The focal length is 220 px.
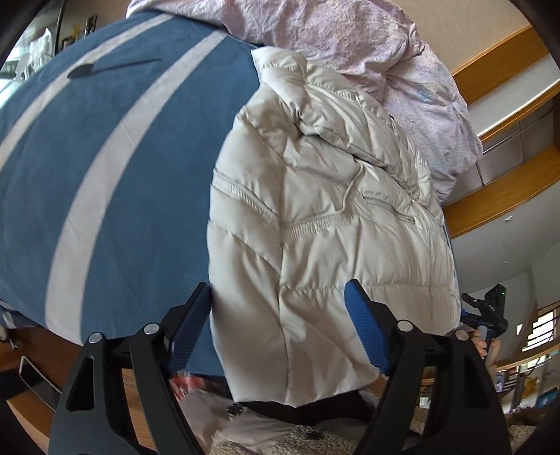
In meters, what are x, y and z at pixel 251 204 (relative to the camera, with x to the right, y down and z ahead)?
(-0.019, -0.014, 0.142)

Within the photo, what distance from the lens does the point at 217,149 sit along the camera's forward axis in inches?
7.06

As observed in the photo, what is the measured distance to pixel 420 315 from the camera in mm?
186

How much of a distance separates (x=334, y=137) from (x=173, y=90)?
0.188 m

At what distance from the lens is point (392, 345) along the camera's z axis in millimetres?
66

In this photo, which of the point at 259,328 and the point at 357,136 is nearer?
the point at 259,328

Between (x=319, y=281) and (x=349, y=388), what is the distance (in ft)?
0.294

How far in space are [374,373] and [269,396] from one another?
9.7cm

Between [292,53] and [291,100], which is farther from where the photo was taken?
[292,53]

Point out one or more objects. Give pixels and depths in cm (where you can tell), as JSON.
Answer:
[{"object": "rumpled lilac duvet", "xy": [367, 45]}, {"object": "blue sheet", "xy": [115, 164], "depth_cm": 12.1}, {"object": "cream puffer jacket", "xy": [325, 217], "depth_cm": 17.1}]

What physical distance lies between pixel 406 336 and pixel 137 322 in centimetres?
14.0

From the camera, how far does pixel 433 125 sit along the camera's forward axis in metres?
0.483

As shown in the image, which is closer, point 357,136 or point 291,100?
point 291,100

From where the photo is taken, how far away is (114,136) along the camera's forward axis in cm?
12.5

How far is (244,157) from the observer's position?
15.8 centimetres

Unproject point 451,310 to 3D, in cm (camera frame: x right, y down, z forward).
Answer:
(30.8, 15.0, 27.0)

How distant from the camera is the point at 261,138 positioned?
0.184 m

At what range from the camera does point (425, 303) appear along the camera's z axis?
0.698 ft
